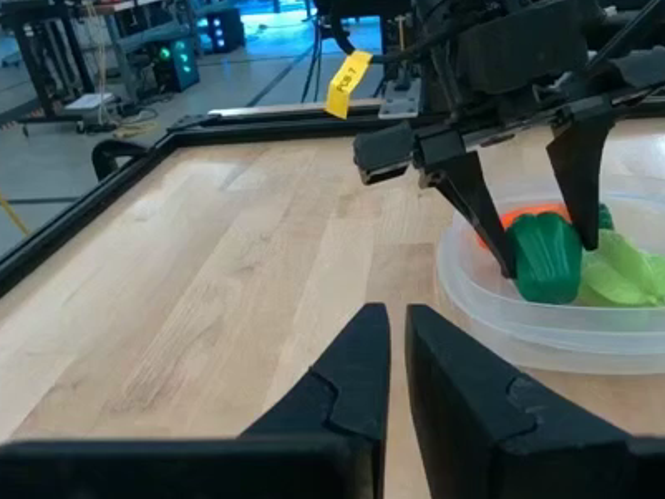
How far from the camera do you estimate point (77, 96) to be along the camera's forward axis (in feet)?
13.793

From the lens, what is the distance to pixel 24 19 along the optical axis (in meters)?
3.695

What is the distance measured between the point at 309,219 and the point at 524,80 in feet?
0.905

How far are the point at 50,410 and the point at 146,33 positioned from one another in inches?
173.28

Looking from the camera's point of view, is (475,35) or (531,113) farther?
(531,113)

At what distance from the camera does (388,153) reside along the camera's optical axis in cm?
29.0

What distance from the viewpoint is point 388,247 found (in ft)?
1.424

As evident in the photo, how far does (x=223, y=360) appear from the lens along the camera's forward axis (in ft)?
1.124

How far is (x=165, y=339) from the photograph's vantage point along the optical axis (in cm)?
37.0

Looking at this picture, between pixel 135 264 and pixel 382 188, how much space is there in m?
0.241

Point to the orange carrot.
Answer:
[514,218]

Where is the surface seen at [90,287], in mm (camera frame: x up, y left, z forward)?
(-31, 197, 445)

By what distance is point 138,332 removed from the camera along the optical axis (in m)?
0.382

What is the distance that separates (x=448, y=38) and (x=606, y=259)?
15.5cm

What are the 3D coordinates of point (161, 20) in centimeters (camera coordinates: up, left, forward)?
(190.2, 141.5, 445.2)

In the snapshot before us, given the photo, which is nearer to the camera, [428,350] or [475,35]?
[428,350]

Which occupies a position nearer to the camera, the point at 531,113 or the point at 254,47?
the point at 531,113

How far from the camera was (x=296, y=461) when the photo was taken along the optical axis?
0.118 ft
